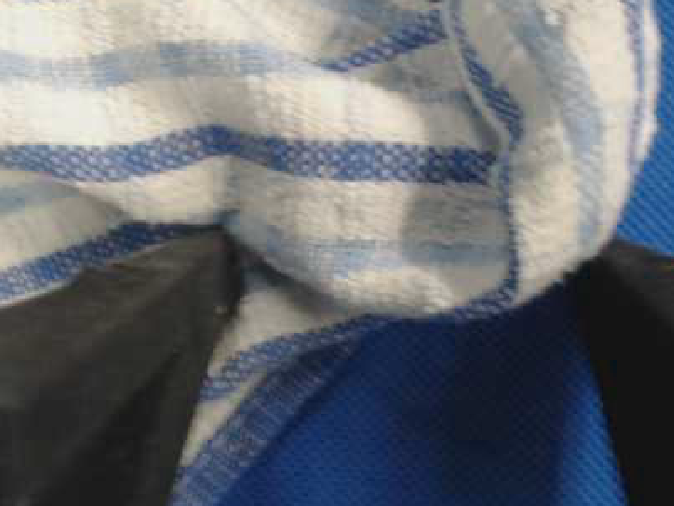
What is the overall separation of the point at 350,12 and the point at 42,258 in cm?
6.1

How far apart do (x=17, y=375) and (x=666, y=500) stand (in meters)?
0.07

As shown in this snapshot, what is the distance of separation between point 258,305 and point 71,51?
0.04 metres

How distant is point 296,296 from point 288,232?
0.046 feet

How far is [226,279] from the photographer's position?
0.17m

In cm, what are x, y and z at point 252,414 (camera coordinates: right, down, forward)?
(-1.3, 2.5, 16.9)

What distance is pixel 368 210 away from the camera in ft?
0.47

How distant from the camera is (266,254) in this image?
0.15m

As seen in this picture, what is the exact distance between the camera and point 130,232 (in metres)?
0.17

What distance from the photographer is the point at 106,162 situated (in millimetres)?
150

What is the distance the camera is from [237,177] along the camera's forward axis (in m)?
0.15

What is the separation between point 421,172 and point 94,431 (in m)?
0.05

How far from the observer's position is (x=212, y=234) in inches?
6.31

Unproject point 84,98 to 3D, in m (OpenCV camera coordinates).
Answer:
(-0.036, -0.022, 0.153)

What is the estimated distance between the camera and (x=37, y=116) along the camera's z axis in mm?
151

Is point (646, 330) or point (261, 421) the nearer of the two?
point (646, 330)

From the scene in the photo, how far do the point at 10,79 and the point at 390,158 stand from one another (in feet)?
0.18

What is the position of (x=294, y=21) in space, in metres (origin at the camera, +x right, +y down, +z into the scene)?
(-0.006, -0.034, 0.156)

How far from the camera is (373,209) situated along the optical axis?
0.14 m

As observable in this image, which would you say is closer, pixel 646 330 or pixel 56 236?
pixel 646 330
